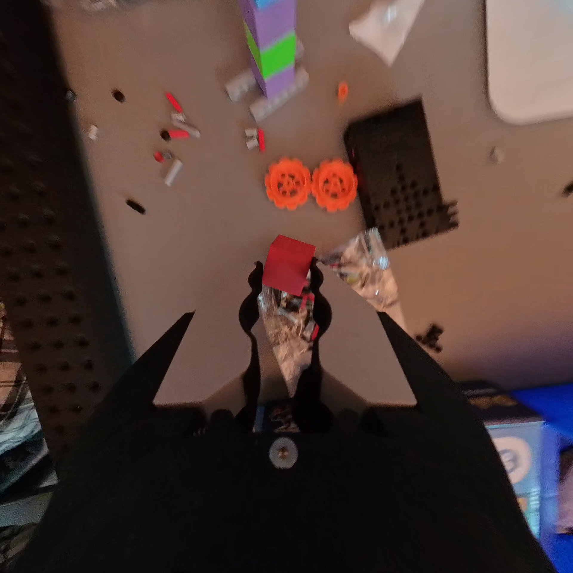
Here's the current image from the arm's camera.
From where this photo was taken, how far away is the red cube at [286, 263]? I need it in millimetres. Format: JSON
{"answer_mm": 134}

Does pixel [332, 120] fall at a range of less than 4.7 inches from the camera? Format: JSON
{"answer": false}

